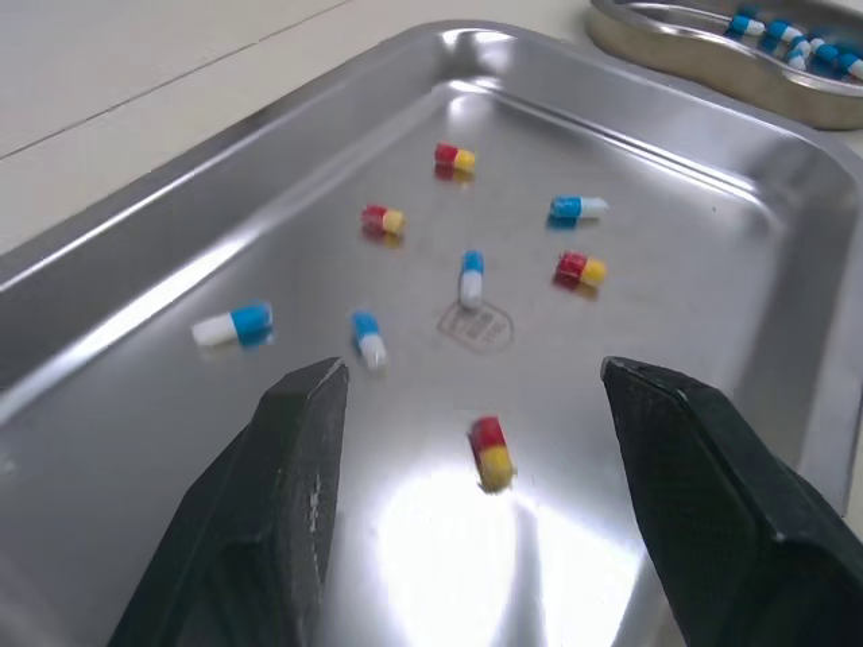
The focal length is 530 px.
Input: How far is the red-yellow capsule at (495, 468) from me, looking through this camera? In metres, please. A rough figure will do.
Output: Its depth is about 0.14 meters.
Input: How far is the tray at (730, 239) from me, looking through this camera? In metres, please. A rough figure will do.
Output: Its depth is about 0.20 meters.
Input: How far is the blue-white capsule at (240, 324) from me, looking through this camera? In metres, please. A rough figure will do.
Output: Its depth is about 0.16 meters.
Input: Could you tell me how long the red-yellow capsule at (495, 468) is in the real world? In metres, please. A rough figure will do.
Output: Probably 0.02 meters.
